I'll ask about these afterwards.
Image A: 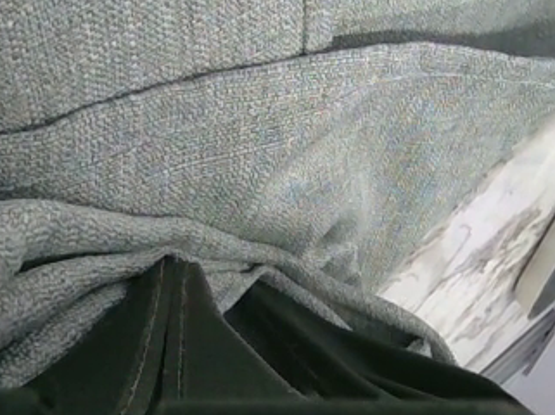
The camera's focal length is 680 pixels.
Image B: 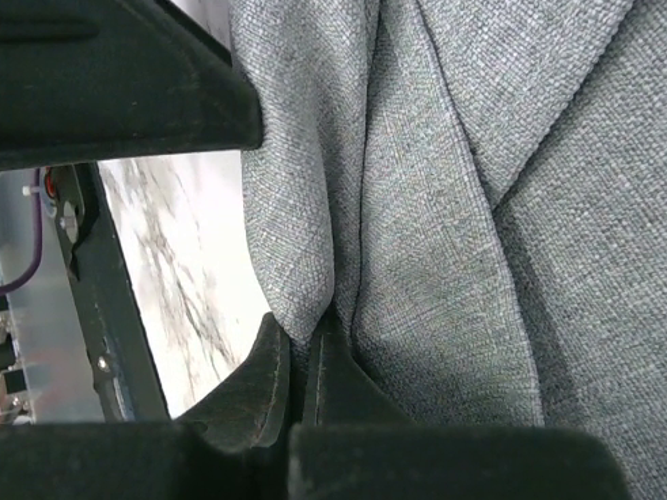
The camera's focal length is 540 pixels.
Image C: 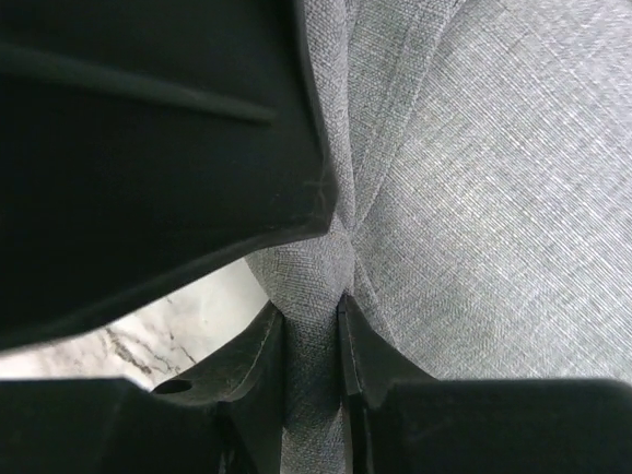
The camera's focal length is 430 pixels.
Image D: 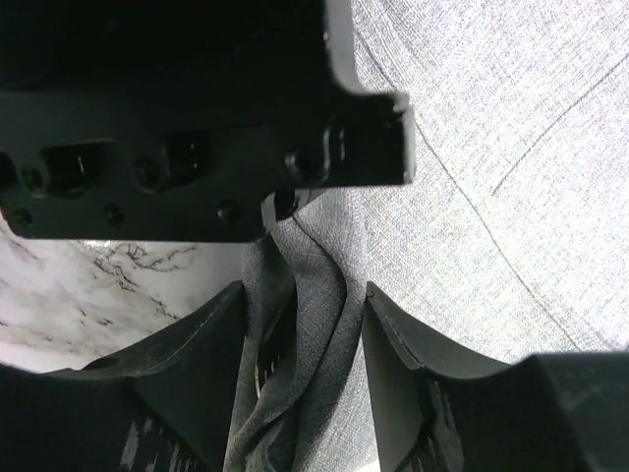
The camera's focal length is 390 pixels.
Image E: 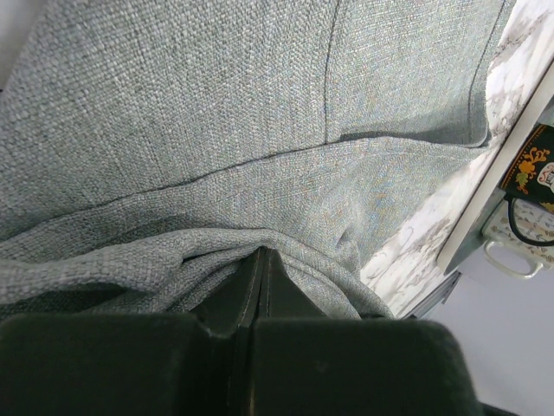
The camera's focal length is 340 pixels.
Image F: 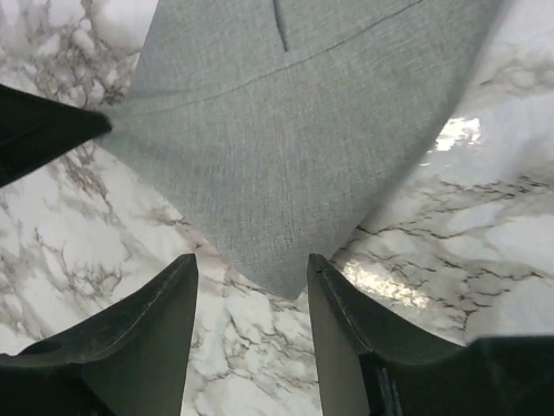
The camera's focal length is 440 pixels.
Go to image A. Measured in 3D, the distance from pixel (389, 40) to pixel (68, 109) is 9.5 cm.
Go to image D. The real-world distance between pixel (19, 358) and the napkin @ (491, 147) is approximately 21.0 cm.
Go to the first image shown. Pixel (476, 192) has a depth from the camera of 31.7 cm.
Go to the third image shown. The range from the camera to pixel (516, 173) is 14.1 cm.
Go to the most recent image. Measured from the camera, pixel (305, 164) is 27.8 cm away.
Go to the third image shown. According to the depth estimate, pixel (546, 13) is 13.2 cm from the camera.
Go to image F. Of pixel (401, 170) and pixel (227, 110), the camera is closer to pixel (401, 170).
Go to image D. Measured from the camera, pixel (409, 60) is 15.6 cm away.
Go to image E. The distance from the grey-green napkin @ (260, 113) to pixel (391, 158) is 10.0 cm.
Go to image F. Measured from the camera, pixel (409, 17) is 24.0 cm away.
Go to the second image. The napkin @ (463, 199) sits 10.8 cm from the camera.
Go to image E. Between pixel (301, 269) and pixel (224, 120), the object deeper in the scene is pixel (301, 269).
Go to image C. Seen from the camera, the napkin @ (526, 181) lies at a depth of 14.1 cm.
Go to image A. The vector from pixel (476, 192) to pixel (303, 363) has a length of 18.9 cm.
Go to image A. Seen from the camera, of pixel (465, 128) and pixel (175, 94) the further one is pixel (465, 128).
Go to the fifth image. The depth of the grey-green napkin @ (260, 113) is 11.3 cm.
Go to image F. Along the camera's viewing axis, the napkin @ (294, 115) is 27.9 cm out.
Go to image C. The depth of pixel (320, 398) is 12.1 cm.
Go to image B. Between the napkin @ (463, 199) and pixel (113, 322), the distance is 30.3 cm.
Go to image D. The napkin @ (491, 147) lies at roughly 17.7 cm from the camera.
